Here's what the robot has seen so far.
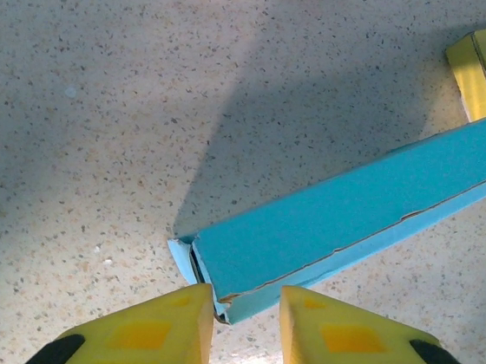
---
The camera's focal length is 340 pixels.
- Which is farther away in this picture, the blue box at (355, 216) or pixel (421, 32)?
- pixel (421, 32)
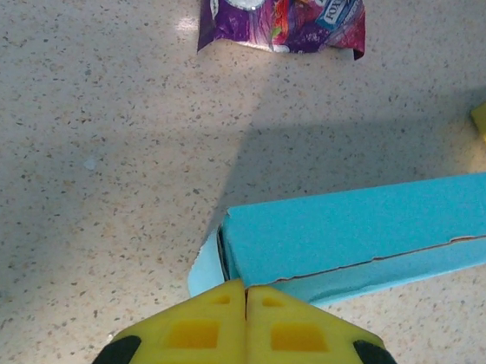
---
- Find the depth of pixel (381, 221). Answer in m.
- 0.120 metres
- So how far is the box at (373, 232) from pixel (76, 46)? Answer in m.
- 0.243 metres
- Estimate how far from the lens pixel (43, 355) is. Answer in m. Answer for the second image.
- 0.187 metres
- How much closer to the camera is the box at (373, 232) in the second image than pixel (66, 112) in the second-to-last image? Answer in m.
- 0.114 metres
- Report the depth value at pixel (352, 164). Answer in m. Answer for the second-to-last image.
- 0.281 metres
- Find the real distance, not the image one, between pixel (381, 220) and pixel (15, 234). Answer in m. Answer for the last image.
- 0.204 metres
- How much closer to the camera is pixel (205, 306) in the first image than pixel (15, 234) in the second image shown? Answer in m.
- 0.122 metres
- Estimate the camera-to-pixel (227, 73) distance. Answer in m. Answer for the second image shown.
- 0.271 metres
